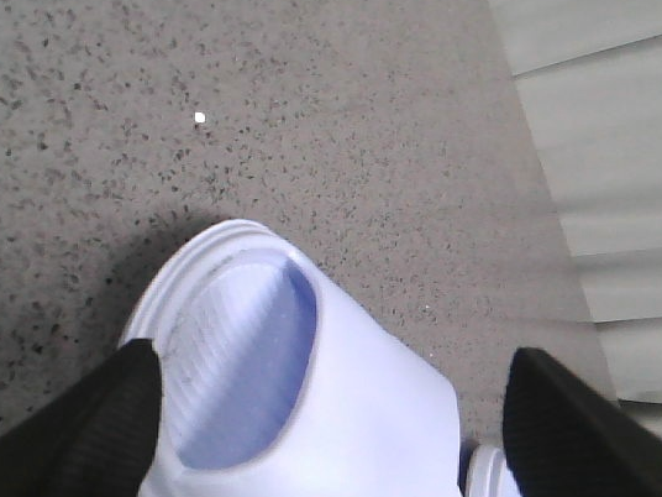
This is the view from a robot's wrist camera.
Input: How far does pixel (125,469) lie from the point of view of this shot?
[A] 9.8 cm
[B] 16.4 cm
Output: [A] 9.8 cm
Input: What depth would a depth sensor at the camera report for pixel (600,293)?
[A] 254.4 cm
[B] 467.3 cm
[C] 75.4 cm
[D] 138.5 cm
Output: [C] 75.4 cm
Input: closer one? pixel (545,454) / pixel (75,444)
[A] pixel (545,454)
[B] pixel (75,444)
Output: [B] pixel (75,444)
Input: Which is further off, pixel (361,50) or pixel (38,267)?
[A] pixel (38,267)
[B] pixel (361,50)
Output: [B] pixel (361,50)
